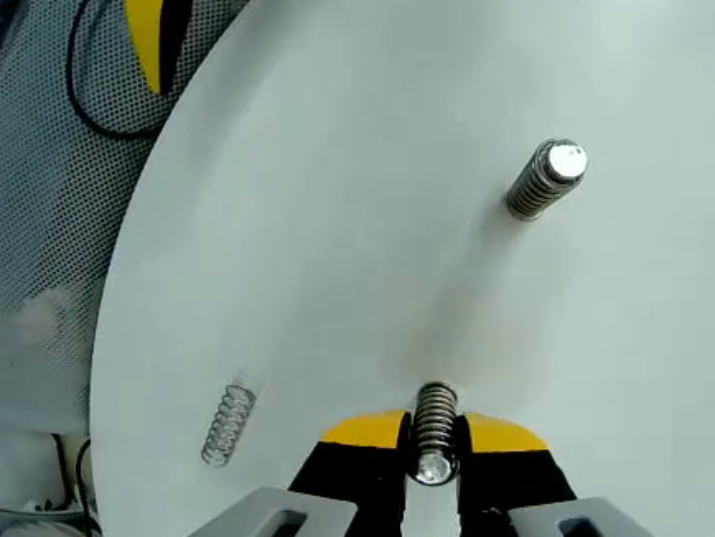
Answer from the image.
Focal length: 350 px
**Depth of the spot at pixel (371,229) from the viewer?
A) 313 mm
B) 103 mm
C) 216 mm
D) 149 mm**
D

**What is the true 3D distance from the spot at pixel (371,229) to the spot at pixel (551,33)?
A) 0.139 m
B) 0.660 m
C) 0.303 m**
A

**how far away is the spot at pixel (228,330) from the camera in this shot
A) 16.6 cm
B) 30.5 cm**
A

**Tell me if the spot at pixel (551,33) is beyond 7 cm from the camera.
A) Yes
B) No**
A

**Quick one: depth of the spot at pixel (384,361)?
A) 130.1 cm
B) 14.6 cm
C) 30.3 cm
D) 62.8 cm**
B

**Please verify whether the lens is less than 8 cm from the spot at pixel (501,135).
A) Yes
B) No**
B

